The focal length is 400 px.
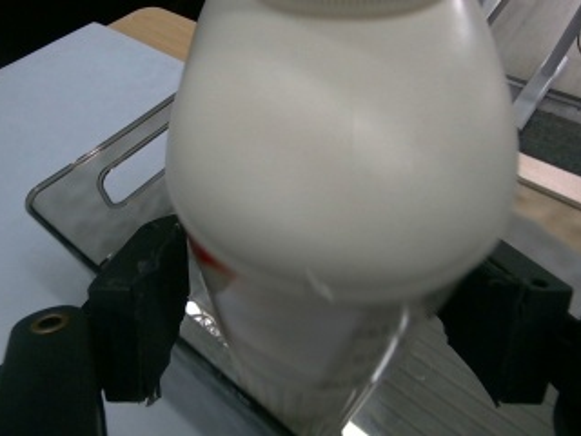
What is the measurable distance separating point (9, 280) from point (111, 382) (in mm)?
220

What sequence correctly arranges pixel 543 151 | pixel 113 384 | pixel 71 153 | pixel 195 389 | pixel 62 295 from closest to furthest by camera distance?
1. pixel 113 384
2. pixel 195 389
3. pixel 62 295
4. pixel 71 153
5. pixel 543 151

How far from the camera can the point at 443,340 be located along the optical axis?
217mm

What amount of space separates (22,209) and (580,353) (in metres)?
0.314

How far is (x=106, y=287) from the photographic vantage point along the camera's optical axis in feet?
0.216

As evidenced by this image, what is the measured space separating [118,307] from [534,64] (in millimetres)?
1765

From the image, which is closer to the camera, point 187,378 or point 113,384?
point 113,384

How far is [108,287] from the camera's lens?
0.216 feet

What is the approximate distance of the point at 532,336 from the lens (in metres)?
0.072

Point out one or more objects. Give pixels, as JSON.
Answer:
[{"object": "white pump bottle", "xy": [342, 182]}]

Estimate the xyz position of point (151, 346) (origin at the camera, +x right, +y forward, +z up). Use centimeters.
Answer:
(-2.6, 7.3, -2.4)

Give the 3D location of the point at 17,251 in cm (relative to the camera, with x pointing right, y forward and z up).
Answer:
(-17.9, 24.9, -2.2)

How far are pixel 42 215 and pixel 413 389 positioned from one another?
0.646ft

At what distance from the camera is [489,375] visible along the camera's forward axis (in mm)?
77

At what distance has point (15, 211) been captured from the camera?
269 mm

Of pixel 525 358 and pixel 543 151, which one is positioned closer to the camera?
pixel 525 358

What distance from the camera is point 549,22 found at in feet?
5.365

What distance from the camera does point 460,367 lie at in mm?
209
